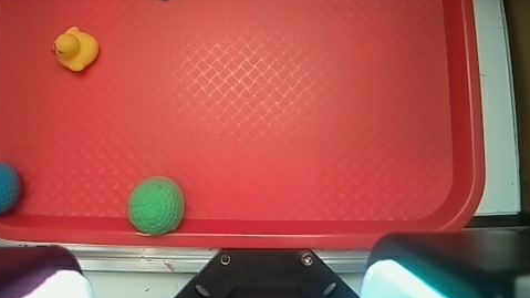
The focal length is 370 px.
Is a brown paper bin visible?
no
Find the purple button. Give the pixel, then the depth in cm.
not visible
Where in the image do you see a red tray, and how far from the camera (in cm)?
(x=470, y=88), 27 cm
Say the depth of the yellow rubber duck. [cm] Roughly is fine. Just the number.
28
